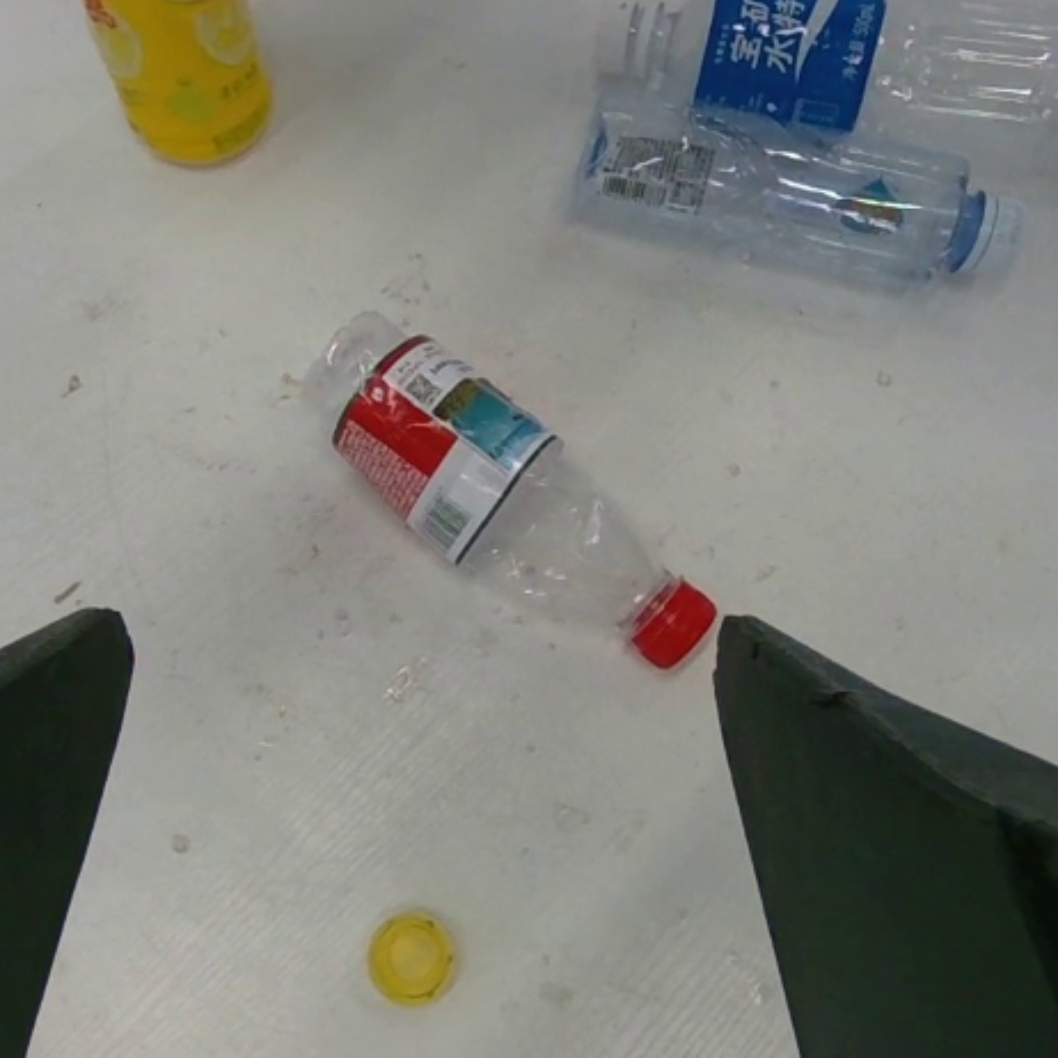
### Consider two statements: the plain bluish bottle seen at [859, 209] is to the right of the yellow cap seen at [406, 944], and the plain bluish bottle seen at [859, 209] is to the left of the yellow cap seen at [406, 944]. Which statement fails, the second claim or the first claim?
the second claim

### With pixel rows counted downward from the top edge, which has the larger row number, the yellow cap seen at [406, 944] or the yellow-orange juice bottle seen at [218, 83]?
the yellow cap

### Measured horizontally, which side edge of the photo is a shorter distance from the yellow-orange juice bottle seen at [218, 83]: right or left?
left

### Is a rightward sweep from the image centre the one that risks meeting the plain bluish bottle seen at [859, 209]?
yes

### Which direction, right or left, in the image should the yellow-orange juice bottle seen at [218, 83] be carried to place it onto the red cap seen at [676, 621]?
right

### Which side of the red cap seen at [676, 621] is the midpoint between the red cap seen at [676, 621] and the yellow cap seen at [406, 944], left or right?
left

